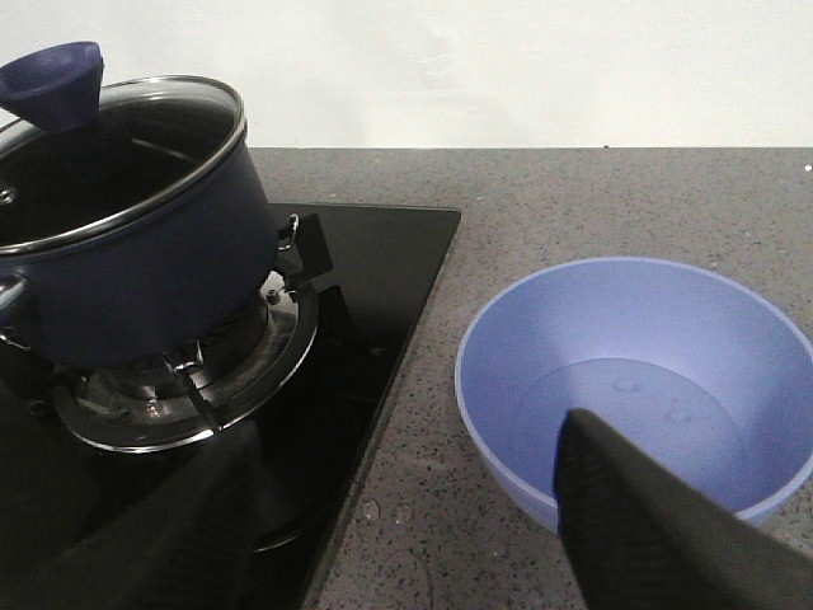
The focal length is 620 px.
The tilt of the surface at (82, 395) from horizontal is 9°.
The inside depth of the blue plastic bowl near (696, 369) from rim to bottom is 6.4cm.
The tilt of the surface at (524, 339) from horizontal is 70°.
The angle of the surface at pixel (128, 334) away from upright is 2°.
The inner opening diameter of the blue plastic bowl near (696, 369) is 13.8cm.
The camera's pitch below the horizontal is 42°.
